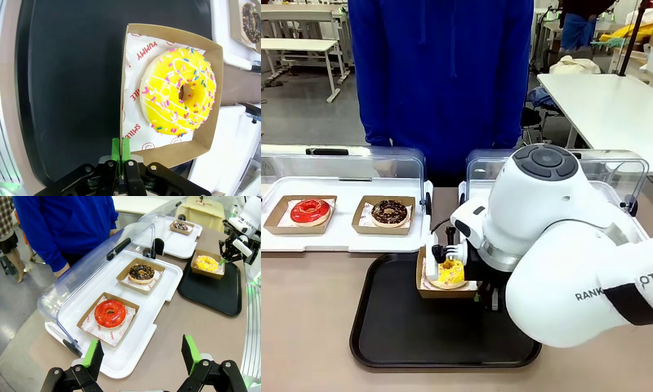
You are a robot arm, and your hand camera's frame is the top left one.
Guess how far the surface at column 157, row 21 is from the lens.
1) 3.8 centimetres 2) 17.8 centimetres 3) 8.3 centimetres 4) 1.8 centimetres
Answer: 2) 17.8 centimetres
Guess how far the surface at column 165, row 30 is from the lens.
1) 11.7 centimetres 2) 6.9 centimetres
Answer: 1) 11.7 centimetres
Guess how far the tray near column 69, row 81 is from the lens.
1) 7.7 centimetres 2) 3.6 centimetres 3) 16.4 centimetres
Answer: 3) 16.4 centimetres
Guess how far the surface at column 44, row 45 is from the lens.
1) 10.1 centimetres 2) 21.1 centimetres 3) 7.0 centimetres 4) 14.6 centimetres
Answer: 4) 14.6 centimetres
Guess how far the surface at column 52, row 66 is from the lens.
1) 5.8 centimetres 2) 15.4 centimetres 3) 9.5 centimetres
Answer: 2) 15.4 centimetres
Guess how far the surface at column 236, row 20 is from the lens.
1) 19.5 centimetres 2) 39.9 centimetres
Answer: 1) 19.5 centimetres
